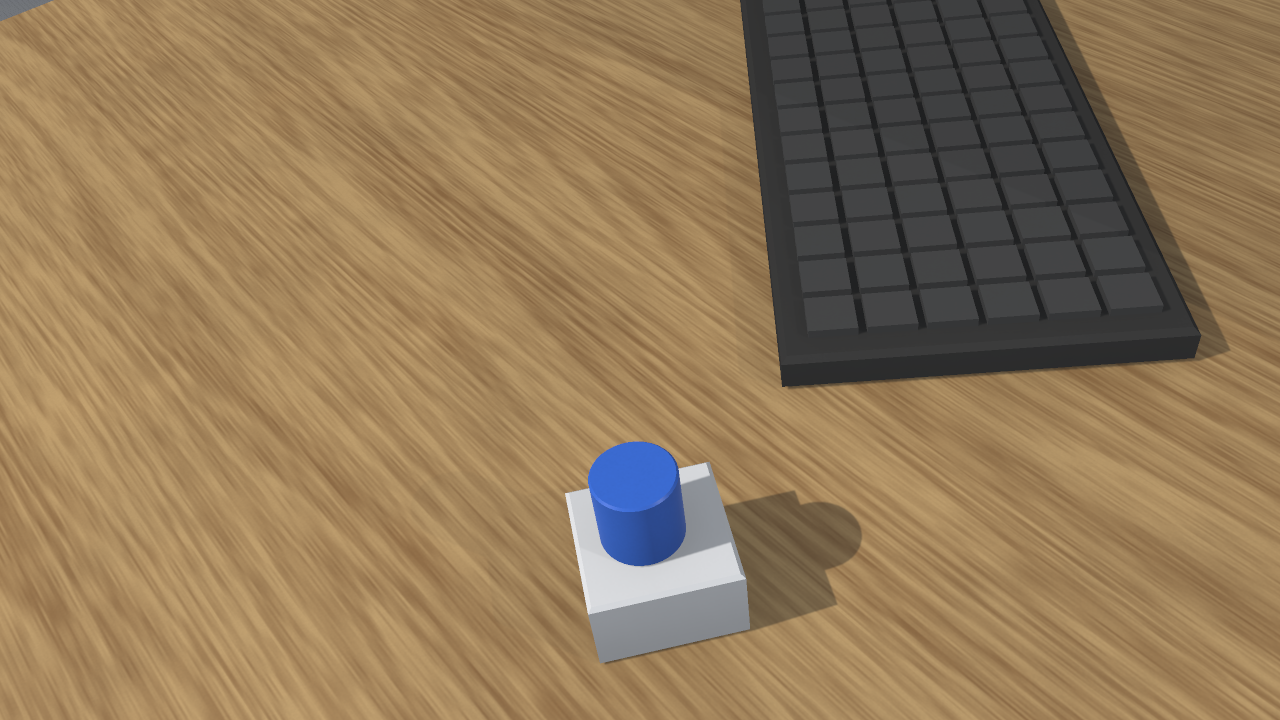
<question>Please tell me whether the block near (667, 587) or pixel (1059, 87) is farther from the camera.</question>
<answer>Pixel (1059, 87).</answer>
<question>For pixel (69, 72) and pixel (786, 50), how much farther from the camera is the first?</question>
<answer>92 millimetres.</answer>
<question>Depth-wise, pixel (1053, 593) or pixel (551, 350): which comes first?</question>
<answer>Pixel (1053, 593).</answer>
